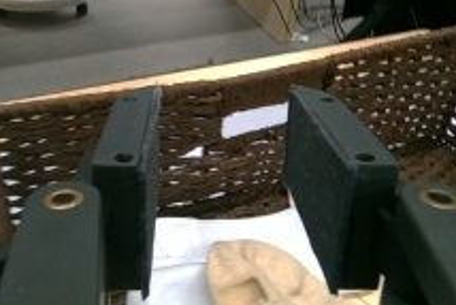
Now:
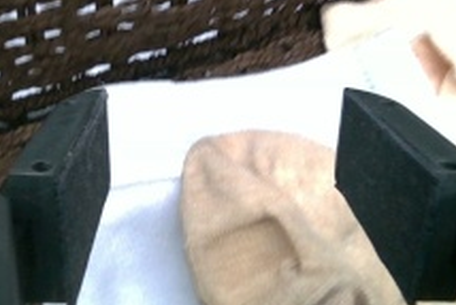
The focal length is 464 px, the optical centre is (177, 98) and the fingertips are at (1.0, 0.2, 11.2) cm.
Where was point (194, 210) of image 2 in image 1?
[214, 273]
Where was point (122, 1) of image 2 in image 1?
[174, 168]
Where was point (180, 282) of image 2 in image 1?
out of view
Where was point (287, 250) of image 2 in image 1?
[261, 294]
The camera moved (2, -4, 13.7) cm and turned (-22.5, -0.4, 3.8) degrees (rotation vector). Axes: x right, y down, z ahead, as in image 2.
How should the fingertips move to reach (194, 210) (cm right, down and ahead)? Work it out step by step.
Match in image 1: (214, 273)
Lens distortion: small
Corrected for the turn = (214, 273) rotated by (22.5, 0.4, -3.8) degrees = (220, 81)
Parallax in y = 81 − 210 = -129 px
Pixels from centre = 81 − 98 = -17 px
Depth = (focal length × move down − pixels from centre × move ahead) / parallax = (464 × (-4) − (-17) × 13.7) / (-129) = (-1856 − (-232.9)) / (-129) = -1623.1 / (-129) = 12.6 cm
Right of the camera = (x − centre x) × depth / focal length = (194 − 177) × 12.6 / 464 = 0.5 cm
Down from the camera = (y − centre y) × depth / focal length = (210 − 98) × 12.6 / 464 = 3.0 cm
From the fingertips = (right, down, depth) − fingertips = (0.5, 3.0, 12.6) − (1.0, 0.2, 11.2) = (-0.5, 2.8, 1.4) cm
Is that point where the fingertips would close? no
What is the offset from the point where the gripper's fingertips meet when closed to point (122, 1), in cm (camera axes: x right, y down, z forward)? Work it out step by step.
Match in image 1: (174, 168)
Lens distortion: small
Corrected for the turn = (174, 168) rotated by (22.5, 0.4, -3.8) degrees = (176, -17)
Parallax in x = 176 − 122 = 54 px
Pixels from centre = 176 − 177 = -1 px
Depth = (focal length × move right − pixels from centre × move ahead) / parallax = (464 × 2 − (-1) × 13.7) / 54 = (928 − (-13.7)) / 54 = 941.7 / 54 = 17.4 cm
Right of the camera = (x − centre x) × depth / focal length = (122 − 177) × 17.4 / 464 = -2.1 cm
Down from the camera = (y − centre y) × depth / focal length = (1 − 98) × 17.4 / 464 = -3.6 cm
From the fingertips = (right, down, depth) − fingertips = (-2.1, -3.6, 17.4) − (1.0, 0.2, 11.2) = (-3.1, -3.8, 6.2) cm
Is that point where the fingertips would close? no
